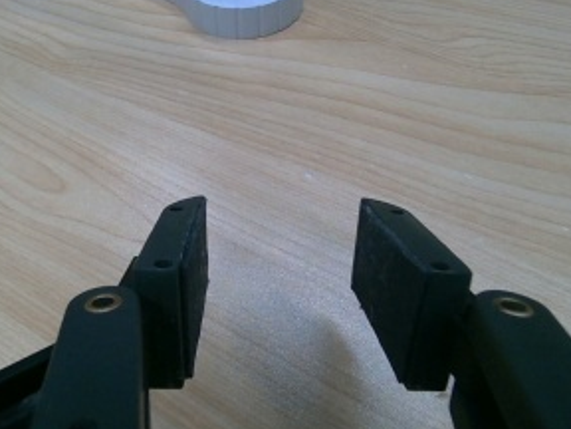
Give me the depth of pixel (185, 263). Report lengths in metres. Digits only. 0.078
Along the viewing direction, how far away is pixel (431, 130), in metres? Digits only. 0.170
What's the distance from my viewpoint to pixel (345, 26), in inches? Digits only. 8.2
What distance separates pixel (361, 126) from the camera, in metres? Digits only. 0.170
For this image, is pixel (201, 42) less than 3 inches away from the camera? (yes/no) No.
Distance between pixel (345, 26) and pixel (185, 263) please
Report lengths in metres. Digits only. 0.170
